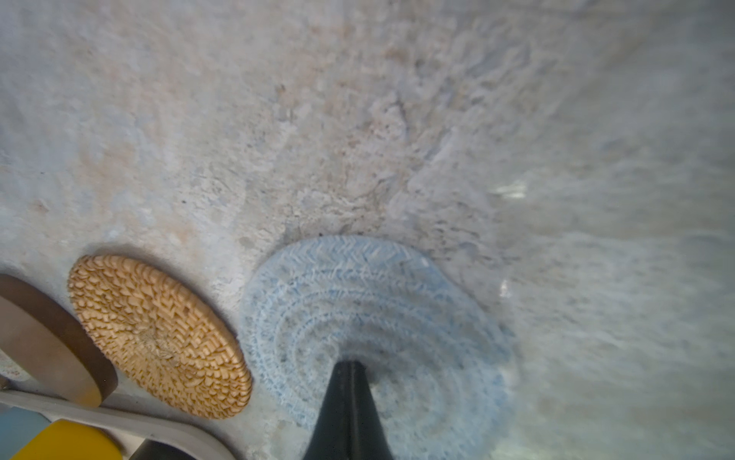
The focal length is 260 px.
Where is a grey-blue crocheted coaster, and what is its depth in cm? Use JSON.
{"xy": [343, 298], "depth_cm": 8.3}
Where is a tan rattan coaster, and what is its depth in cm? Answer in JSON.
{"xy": [151, 326], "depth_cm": 12.5}
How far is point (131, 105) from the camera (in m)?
0.080
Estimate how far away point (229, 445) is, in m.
0.178
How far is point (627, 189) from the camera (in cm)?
5.3
